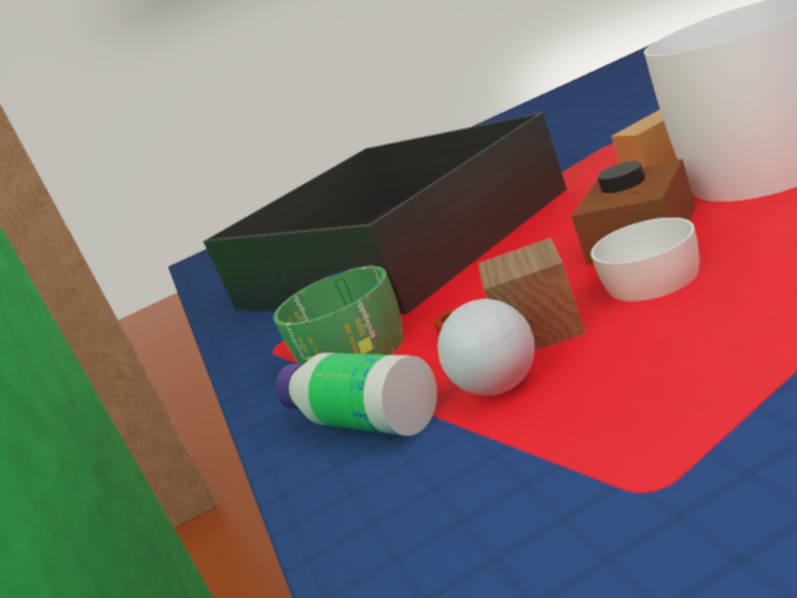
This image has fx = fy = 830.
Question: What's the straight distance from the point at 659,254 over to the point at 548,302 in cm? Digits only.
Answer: 7.5

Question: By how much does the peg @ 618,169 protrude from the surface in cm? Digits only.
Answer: 1.2

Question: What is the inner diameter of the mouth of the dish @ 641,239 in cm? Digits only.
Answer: 6.5

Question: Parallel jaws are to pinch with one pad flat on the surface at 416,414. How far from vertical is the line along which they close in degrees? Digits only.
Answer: 90

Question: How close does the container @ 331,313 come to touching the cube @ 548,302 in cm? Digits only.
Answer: 7.6

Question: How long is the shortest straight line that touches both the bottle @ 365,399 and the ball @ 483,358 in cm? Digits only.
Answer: 0.7

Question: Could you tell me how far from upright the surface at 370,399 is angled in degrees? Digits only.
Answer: 27

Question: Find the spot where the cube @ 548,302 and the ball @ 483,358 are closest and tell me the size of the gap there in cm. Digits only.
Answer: 0.6

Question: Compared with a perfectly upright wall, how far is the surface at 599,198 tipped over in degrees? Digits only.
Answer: 88

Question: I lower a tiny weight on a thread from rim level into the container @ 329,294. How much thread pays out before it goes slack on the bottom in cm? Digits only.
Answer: 4.9

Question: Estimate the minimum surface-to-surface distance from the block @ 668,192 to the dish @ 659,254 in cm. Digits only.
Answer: 0.6

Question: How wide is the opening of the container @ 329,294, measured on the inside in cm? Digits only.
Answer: 8.4

